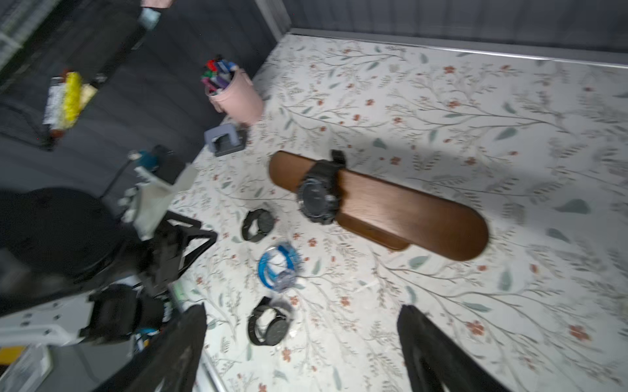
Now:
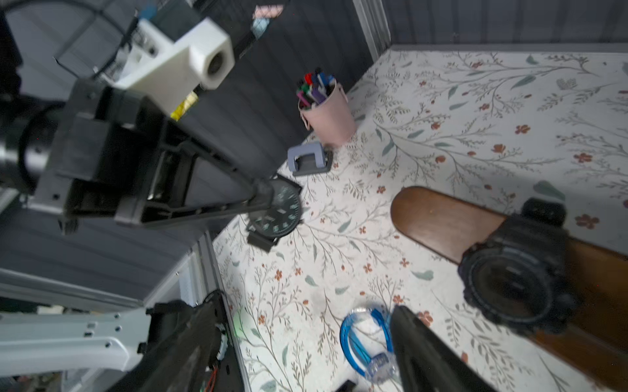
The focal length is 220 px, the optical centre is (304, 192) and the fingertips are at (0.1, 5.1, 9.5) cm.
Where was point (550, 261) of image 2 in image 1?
[325, 181]
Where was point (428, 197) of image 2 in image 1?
[286, 157]
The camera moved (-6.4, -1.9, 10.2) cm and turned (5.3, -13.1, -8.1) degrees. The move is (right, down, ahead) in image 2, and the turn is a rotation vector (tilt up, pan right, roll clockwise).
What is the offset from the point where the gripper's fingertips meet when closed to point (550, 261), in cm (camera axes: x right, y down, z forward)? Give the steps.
Match in image 1: (325, 181)
Lens distortion: small
With the camera's turn undone = (325, 181) rotated by (-5.3, 13.1, 8.1) degrees = (378, 208)
Parallax in x = 378 − 550 = -172 px
Pixels from centre = 378 − 304 = 74 px
Depth = (focal length × move right − pixels from centre × move ahead) / parallax = (220 × (-6.4) − 74 × 10.2) / (-172) = (-1408 − 754.8) / (-172) = -2162.8 / (-172) = 12.6 cm
Right of the camera ≈ 14.2 cm
Down from the camera ≈ 3.7 cm
From the fingertips = (right, down, depth) − fingertips = (14.2, 3.7, 12.6) − (0.1, 5.1, 9.5) = (14.1, -1.4, 3.1) cm
Would the fingertips close on that exact spot? no
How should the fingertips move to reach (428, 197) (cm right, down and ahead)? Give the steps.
Match in image 1: (286, 157)
Lens distortion: small
With the camera's turn undone = (286, 157) rotated by (-5.3, 13.1, 8.1) degrees = (340, 179)
Parallax in x = 340 − 428 = -88 px
Pixels from centre = 340 − 304 = 36 px
Depth = (focal length × move right − pixels from centre × move ahead) / parallax = (220 × (-6.4) − 36 × 10.2) / (-88) = (-1408 − 367.2) / (-88) = -1775.2 / (-88) = 20.2 cm
Right of the camera = (x − centre x) × depth / focal length = (428 − 304) × 20.2 / 220 = 11.4 cm
Down from the camera = (y − centre y) × depth / focal length = (197 − 192) × 20.2 / 220 = 0.5 cm
From the fingertips = (right, down, depth) − fingertips = (11.4, 0.5, 20.2) − (0.1, 5.1, 9.5) = (11.3, -4.6, 10.7) cm
Would the fingertips close on that exact spot? no
